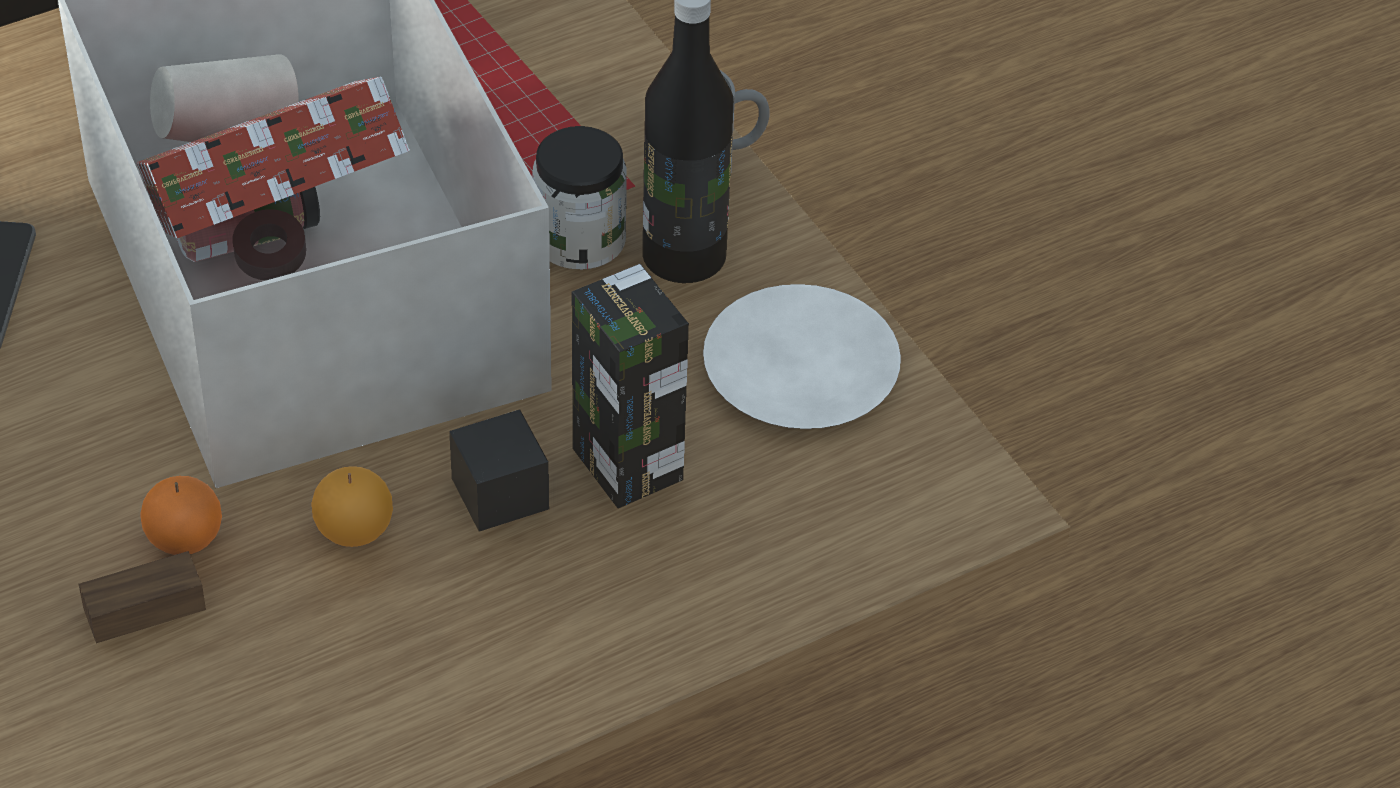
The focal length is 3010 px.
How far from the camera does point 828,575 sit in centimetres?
246.8

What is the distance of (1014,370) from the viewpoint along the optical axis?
139.30 inches

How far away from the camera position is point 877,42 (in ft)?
12.882

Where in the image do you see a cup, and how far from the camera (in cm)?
(219, 95), 259.5 cm

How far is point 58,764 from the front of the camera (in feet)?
7.614

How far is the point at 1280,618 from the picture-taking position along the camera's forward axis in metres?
3.298

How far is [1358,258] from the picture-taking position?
368.0cm

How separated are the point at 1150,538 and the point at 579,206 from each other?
1012mm

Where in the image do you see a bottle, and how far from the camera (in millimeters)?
(687, 155), 2574 millimeters

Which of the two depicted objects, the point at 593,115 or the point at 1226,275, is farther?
the point at 1226,275

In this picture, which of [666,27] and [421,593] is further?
[666,27]

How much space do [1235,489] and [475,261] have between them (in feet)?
4.189

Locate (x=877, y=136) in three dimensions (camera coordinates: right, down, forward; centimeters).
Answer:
(22.4, -32.6, 380.5)

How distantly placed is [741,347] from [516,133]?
345 mm

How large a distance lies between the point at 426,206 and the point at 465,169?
0.344 ft

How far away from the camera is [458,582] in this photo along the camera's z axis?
2.452 metres

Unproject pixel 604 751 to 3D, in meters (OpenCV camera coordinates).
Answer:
(-0.075, 0.282, 2.372)

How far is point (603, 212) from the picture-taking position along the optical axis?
264.5 centimetres
